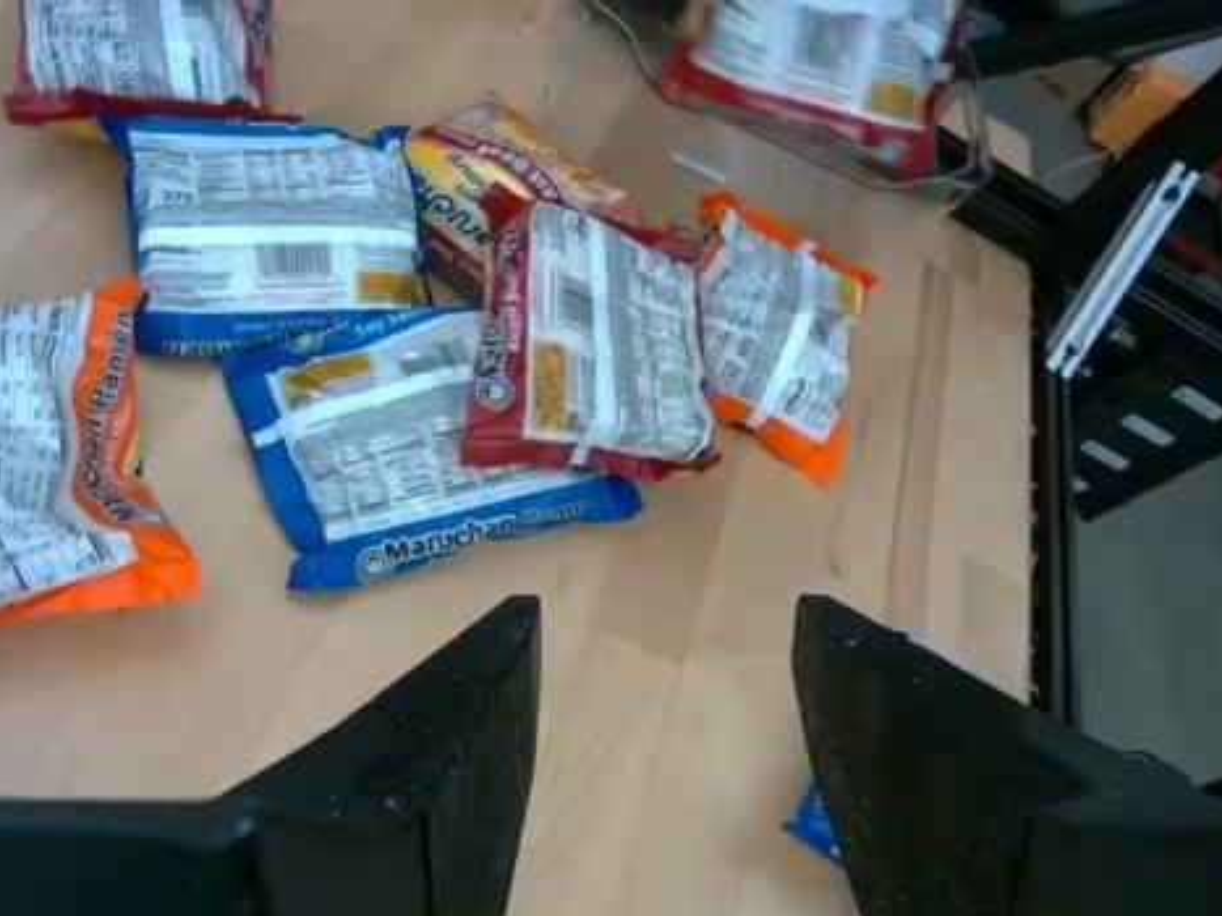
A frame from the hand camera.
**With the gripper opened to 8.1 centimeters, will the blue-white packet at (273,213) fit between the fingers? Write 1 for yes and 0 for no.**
0

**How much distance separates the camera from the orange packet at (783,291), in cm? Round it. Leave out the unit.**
45

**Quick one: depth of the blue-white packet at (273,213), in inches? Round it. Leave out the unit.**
14

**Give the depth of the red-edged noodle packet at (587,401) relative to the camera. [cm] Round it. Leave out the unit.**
35

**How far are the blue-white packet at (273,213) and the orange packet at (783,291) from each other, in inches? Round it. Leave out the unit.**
10

